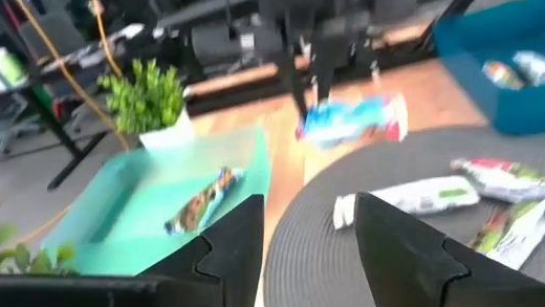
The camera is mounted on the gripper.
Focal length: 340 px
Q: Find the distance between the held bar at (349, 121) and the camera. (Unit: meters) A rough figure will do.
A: Somewhere near 0.26 meters.
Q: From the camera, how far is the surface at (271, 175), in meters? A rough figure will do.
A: 0.48 meters from the camera.
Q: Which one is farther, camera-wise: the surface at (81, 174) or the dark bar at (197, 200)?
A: The surface at (81, 174) lies farther out.
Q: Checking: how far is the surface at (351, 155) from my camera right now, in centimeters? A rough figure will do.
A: Somewhere near 45 centimeters.
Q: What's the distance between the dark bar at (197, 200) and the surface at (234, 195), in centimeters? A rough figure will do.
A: Roughly 5 centimeters.
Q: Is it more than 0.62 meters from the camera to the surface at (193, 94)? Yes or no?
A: yes
